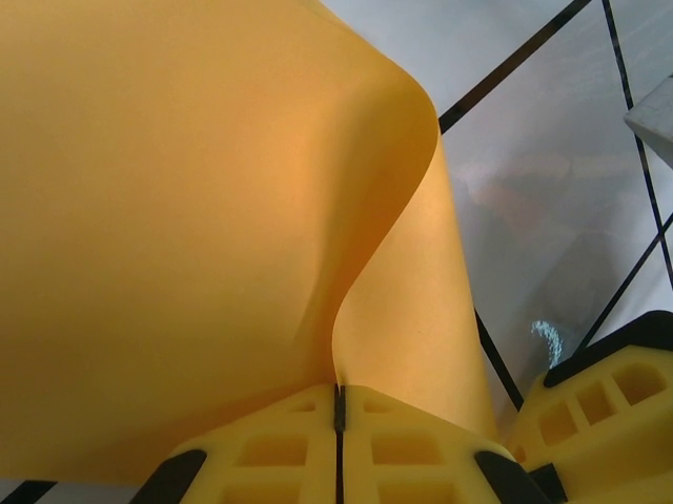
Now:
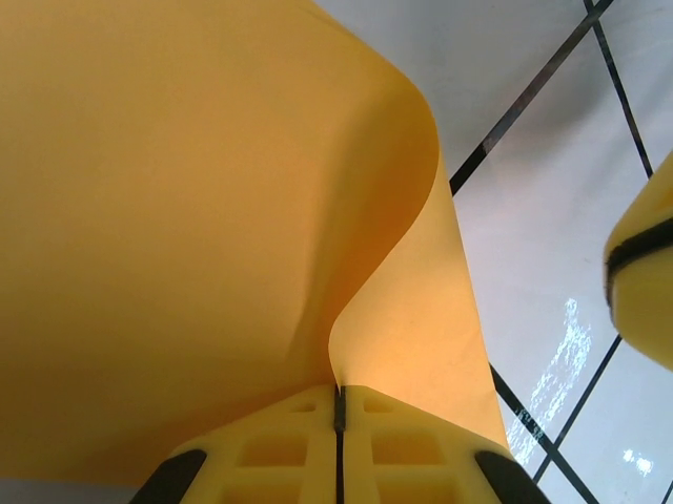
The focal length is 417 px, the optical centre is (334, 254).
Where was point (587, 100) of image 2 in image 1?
[590, 64]
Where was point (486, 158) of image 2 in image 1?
[490, 93]
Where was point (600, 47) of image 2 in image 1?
[606, 16]
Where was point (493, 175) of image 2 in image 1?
[495, 113]
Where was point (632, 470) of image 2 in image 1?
hidden
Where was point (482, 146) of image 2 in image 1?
[487, 80]
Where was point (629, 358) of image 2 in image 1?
hidden
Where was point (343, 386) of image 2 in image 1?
on the gripper
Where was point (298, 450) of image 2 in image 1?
on the gripper
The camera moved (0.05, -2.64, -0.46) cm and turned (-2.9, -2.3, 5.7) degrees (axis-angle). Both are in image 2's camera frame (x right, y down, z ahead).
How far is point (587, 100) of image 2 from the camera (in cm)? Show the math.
Same point in image 1: (590, 64)
Lens distortion: small
With the camera's turn undone = (590, 64) rotated by (2.9, 2.3, -5.7) degrees = (598, 6)
Parallax in y = 6 - 100 = -94 px
Pixels from centre = 6 - 254 = -248 px
Depth = (focal length * move down - pixels from centre * move ahead) / parallax = (417 * (-2.64) - (-248) * (-0.46)) / (-94) = (-1100.88 - 114.08) / (-94) = -1214.96 / (-94) = 12.9 cm
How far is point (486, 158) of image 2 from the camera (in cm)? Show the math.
Same point in image 1: (490, 93)
Lens distortion: small
With the camera's turn undone = (490, 93) rotated by (2.9, 2.3, -5.7) degrees = (495, 49)
Parallax in y = 49 - 158 = -109 px
Pixels from centre = 49 - 254 = -205 px
Depth = (focal length * move down - pixels from centre * move ahead) / parallax = (417 * (-2.64) - (-205) * (-0.46)) / (-109) = (-1100.88 - 94.3) / (-109) = -1195.18 / (-109) = 11.0 cm
